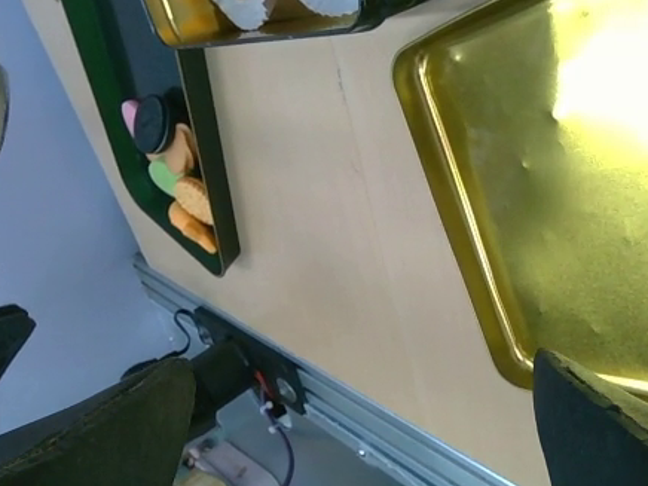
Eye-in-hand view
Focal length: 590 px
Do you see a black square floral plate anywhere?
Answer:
Nope
How far into the scene is the gold lid located at (647, 152), counting from the camera? Reply in plain English.
Answer:
The gold lid located at (647, 152) has a depth from the camera of 19.6 centimetres.
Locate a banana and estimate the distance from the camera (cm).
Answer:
I can't find the banana in this picture.
